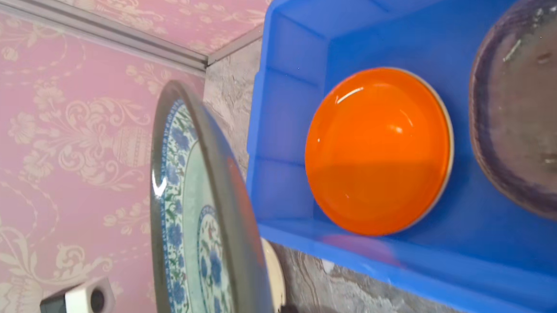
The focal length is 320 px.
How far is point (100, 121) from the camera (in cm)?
65.2
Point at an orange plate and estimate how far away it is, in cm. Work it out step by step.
Location: (378, 158)
Edge pixels: (305, 151), (452, 151)
Size in pixels = 452 − 305 = 147 px
Actual size ≈ 15.1 cm
Distance = focal length × actual size ÷ size in pixels = 320 × 15.1 ÷ 147 = 32.9 cm
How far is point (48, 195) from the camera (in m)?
0.592
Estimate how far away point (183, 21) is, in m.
0.626
